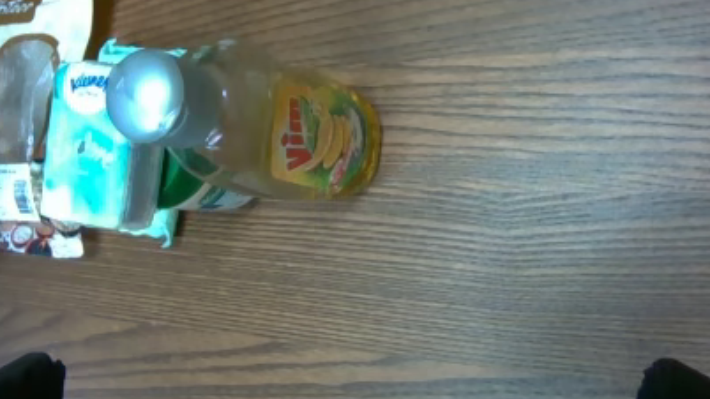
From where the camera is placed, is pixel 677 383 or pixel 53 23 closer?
pixel 677 383

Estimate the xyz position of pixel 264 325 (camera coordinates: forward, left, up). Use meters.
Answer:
(0.351, 0.055, -0.076)

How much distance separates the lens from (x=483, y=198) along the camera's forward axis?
300mm

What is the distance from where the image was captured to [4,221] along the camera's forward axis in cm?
40.3

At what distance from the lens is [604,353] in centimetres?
27.5

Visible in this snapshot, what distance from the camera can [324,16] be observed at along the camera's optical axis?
0.340 meters

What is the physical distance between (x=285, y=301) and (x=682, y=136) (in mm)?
230

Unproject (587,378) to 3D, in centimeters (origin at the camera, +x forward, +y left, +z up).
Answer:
(27.8, -11.3, -8.7)

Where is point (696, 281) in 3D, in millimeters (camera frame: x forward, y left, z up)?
(260, -157, -38)

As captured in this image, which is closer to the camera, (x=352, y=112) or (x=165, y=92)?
(x=165, y=92)

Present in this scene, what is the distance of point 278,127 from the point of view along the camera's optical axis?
0.744 ft

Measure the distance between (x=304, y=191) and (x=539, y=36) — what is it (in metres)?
0.145

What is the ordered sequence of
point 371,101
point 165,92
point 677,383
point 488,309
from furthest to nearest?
1. point 371,101
2. point 488,309
3. point 165,92
4. point 677,383

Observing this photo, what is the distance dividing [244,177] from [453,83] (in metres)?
0.135

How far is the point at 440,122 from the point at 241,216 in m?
0.138

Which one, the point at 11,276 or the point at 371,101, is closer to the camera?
the point at 371,101

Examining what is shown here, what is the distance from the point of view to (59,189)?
0.881 feet

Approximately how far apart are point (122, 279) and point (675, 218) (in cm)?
33.9

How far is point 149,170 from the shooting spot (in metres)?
0.267

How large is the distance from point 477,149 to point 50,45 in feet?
0.980

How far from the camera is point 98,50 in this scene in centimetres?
41.2

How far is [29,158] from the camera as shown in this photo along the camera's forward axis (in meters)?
0.382

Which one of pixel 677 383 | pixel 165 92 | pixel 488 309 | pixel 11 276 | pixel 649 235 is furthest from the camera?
pixel 11 276
